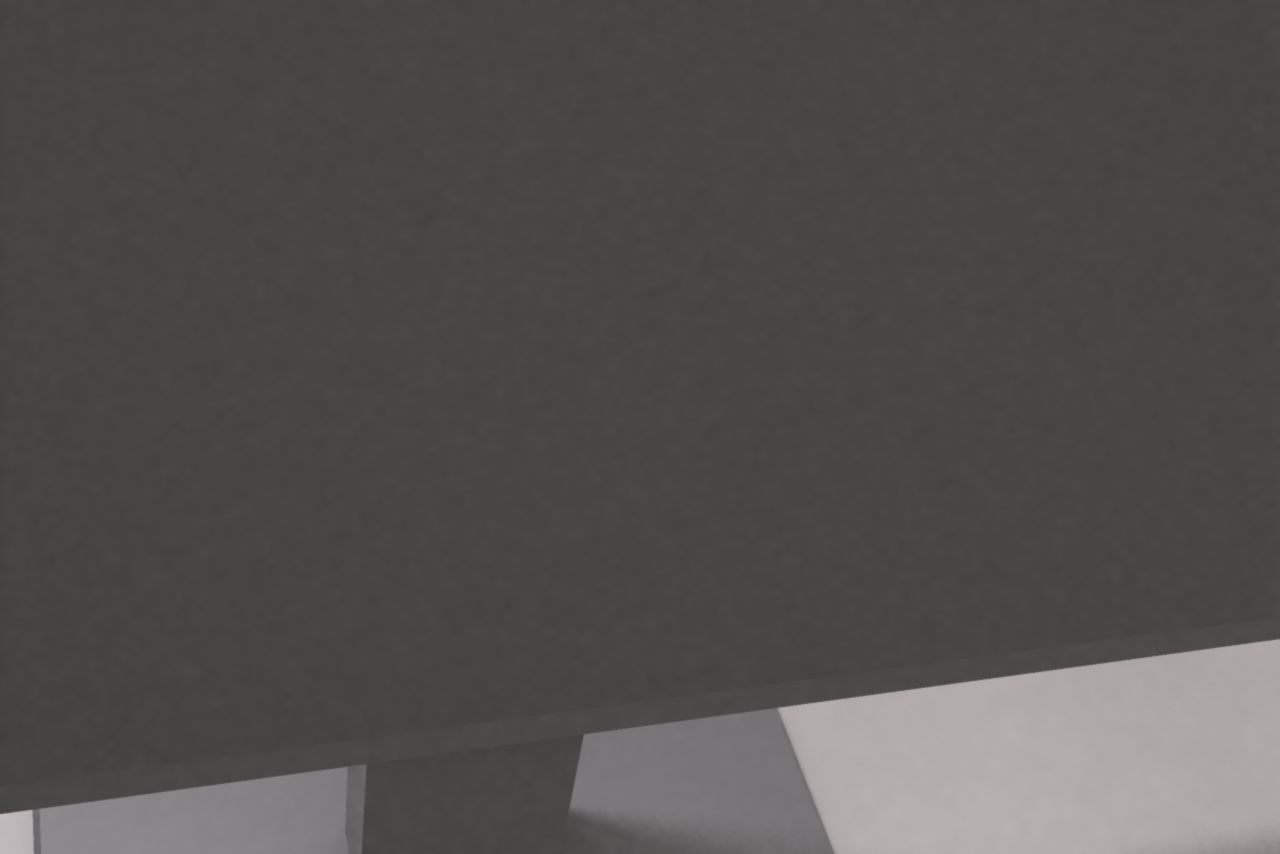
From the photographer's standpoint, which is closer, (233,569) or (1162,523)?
(233,569)

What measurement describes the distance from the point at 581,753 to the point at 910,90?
0.879ft

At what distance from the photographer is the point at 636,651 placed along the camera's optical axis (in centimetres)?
40.6

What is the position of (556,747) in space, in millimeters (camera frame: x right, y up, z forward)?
(-21, -81, 442)

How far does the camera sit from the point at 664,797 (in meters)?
0.511

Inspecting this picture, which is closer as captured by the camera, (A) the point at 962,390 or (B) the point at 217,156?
(B) the point at 217,156

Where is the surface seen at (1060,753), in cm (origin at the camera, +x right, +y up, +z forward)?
(13.4, -10.4, 55.6)

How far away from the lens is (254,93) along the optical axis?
277 millimetres

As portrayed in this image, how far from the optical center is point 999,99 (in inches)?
12.53

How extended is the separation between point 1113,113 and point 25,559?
0.223 meters

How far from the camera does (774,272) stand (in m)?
0.333

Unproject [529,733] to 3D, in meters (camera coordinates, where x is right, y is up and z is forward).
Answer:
(-0.026, -0.073, 0.419)

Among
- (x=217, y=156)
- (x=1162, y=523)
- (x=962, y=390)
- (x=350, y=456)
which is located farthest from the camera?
(x=1162, y=523)

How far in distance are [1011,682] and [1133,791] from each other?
0.052 metres

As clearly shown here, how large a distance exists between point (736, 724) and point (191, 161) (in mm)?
303

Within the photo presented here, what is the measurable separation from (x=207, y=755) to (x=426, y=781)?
6.6cm

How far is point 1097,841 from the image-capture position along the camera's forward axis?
1.750ft

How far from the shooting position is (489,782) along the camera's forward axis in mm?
445

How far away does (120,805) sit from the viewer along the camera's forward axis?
48.4 centimetres

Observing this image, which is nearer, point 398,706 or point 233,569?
point 233,569

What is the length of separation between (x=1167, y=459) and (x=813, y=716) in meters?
0.181

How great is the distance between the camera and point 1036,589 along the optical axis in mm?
432

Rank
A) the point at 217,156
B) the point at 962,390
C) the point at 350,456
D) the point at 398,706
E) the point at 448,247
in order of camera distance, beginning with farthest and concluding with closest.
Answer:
the point at 398,706 > the point at 962,390 > the point at 350,456 > the point at 448,247 > the point at 217,156
